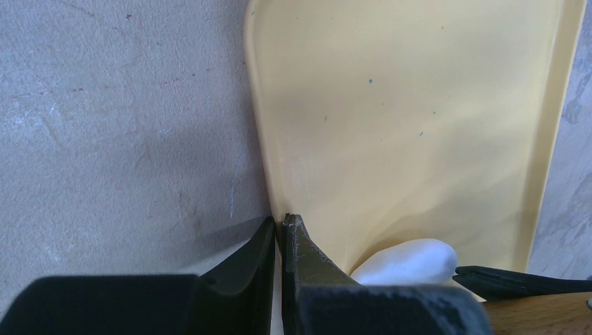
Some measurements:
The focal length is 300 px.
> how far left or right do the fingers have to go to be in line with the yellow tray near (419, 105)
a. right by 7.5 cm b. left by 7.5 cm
a
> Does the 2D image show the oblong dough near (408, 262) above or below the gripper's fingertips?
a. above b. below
b
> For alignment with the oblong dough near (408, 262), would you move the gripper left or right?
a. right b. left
a
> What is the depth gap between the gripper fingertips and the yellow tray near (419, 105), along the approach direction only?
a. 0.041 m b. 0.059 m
b
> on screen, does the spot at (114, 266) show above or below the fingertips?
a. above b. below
b
